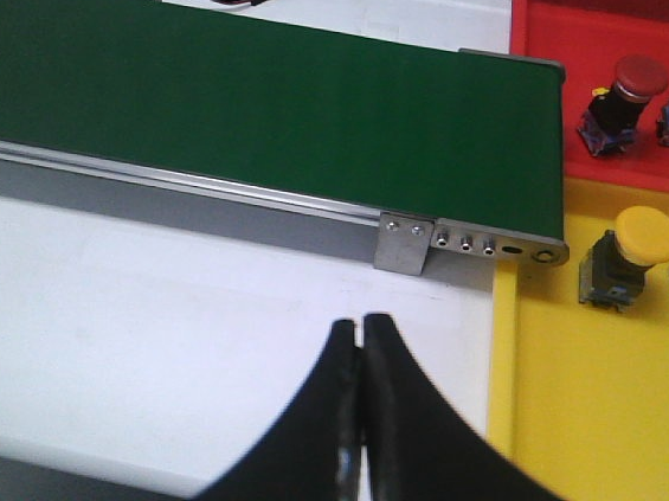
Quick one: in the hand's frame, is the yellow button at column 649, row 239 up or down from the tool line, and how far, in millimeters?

66 millimetres down

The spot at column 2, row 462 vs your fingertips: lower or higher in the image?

lower

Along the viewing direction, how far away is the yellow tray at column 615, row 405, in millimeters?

356 millimetres

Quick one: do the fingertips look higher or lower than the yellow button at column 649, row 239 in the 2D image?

lower

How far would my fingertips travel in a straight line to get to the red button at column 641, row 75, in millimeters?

373 millimetres

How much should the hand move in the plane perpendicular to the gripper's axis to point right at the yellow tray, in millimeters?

152 millimetres to the right; 169 millimetres down

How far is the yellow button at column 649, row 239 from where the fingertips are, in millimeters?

273 millimetres

